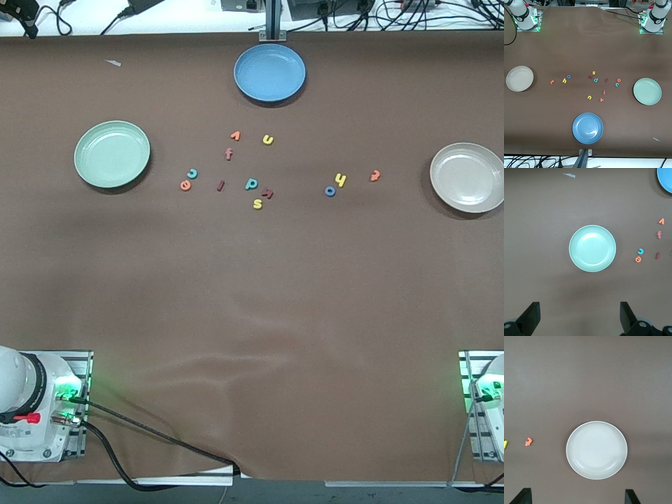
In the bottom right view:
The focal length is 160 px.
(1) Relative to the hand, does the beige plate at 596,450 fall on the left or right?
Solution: Right
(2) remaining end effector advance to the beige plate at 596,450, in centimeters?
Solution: 36.8 centimeters
